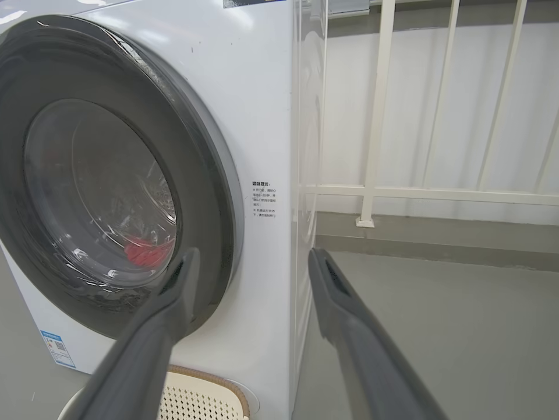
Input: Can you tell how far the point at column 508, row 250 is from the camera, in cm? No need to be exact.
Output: 110 cm
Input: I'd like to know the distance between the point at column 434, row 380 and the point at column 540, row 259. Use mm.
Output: 747 mm
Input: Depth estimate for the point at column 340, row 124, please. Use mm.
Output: 1304 mm
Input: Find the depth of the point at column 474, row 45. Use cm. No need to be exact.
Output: 115 cm
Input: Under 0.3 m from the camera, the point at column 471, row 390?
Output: no
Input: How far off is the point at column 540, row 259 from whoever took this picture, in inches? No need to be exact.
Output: 43 in
